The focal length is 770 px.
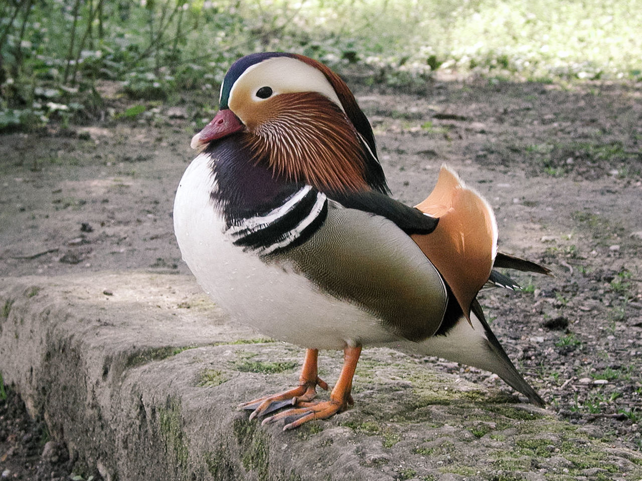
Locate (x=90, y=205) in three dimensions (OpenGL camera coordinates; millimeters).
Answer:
(-1412, 213, -4691)

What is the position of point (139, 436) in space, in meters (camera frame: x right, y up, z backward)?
(-0.54, -0.58, -2.27)

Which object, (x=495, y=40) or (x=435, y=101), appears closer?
(x=435, y=101)

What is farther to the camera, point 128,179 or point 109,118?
point 109,118

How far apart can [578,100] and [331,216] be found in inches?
241

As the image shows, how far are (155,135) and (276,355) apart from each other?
4.22m

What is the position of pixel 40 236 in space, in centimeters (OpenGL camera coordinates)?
(-153, 2, -418)

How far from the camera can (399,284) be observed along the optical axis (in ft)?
5.71

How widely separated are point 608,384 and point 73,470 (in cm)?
185

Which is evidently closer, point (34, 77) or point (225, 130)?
point (225, 130)

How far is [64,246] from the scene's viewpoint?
4070 mm

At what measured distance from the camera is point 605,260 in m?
3.68

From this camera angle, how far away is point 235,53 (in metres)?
8.16

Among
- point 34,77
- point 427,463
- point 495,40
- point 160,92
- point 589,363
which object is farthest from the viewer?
point 495,40

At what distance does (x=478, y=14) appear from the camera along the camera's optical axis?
10.5 meters

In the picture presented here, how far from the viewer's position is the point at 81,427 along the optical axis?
102 inches

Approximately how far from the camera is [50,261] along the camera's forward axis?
3.91 meters

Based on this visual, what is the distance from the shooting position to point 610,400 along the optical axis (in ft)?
8.16

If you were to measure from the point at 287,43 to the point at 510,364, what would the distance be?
7.39m

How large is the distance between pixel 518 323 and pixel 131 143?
387 cm

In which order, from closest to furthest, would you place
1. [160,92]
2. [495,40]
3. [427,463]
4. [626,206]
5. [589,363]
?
1. [427,463]
2. [589,363]
3. [626,206]
4. [160,92]
5. [495,40]

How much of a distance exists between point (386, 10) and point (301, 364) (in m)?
9.50

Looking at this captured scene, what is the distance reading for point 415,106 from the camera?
7.20 metres
